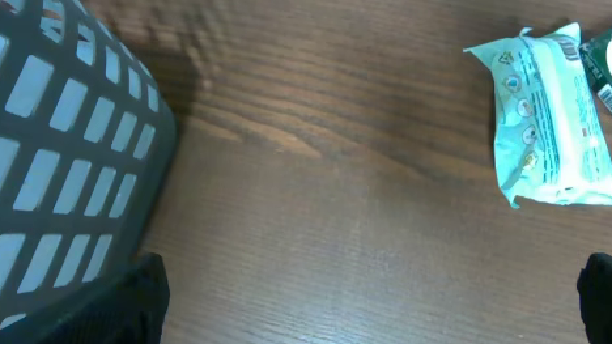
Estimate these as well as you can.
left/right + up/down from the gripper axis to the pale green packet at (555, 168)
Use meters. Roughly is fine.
right by 0.11, down by 0.06
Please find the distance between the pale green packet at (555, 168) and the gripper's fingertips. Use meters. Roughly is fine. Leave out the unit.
0.19
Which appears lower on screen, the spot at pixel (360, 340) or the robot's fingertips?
the spot at pixel (360, 340)
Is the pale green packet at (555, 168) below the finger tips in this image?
no
